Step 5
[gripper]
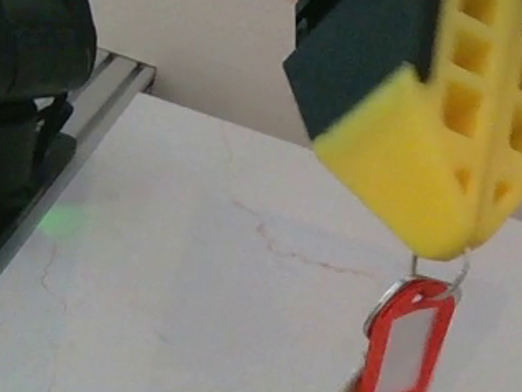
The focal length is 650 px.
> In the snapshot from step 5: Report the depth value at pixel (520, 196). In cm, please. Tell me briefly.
Close to 14.0 cm.
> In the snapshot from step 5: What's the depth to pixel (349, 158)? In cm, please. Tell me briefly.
14.0 cm, roughly.
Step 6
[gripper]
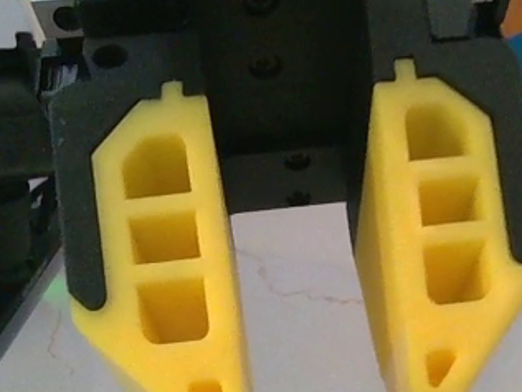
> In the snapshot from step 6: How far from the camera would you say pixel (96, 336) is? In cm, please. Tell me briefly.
10.1 cm, roughly.
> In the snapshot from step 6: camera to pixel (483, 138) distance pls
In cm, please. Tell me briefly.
Close to 11.0 cm.
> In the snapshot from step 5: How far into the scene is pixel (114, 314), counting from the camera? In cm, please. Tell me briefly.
37.1 cm from the camera.
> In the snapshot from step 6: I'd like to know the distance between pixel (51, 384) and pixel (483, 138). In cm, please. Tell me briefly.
Around 31.6 cm, point to point.
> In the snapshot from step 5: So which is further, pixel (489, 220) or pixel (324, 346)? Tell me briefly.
pixel (324, 346)
